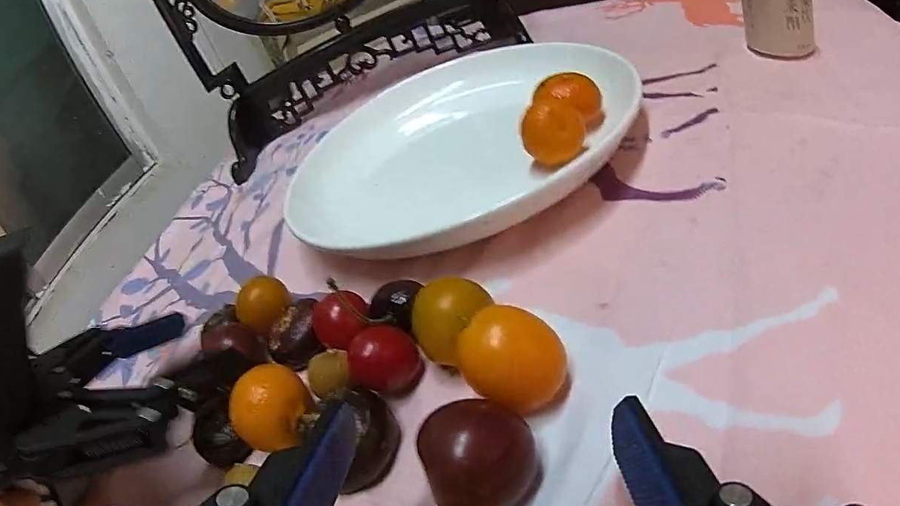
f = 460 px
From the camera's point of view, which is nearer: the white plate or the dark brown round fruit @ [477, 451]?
Between the white plate and the dark brown round fruit @ [477, 451], the lens is nearest to the dark brown round fruit.
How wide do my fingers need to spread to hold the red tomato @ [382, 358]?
The red tomato @ [382, 358] is roughly 3.1 cm across.
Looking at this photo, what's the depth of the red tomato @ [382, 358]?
The camera is separated from the red tomato @ [382, 358] by 18.1 cm.
